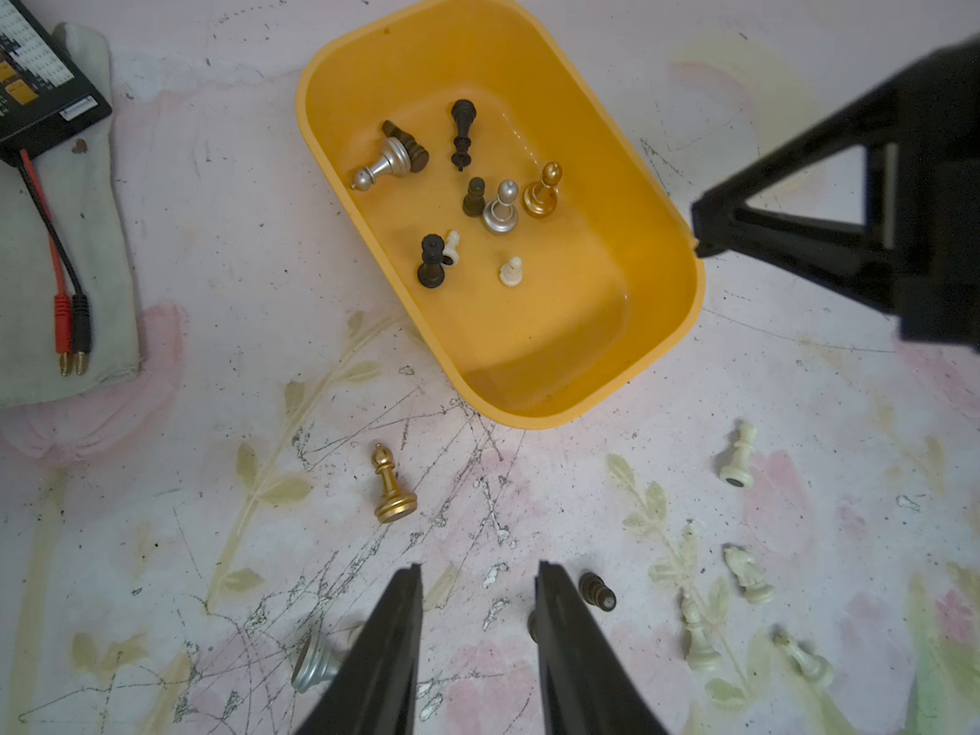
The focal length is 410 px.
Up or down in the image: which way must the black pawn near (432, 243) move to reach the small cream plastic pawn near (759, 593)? down
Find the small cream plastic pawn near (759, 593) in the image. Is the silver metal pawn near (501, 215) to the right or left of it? left
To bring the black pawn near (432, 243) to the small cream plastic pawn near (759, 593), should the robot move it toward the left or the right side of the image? right
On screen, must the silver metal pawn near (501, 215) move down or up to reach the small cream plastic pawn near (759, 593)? down
